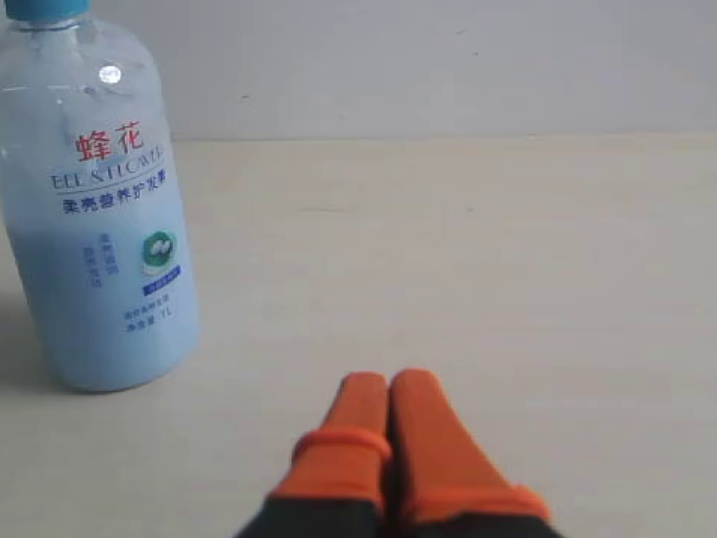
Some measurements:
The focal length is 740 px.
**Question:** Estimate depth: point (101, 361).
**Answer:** Approximately 0.403 m.

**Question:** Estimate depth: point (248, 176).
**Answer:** Approximately 0.638 m.

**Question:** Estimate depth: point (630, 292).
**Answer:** Approximately 0.478 m.

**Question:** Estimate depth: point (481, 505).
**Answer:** Approximately 0.080 m.

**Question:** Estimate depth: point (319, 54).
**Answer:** Approximately 0.648 m.

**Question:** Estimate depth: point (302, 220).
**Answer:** Approximately 0.569 m.

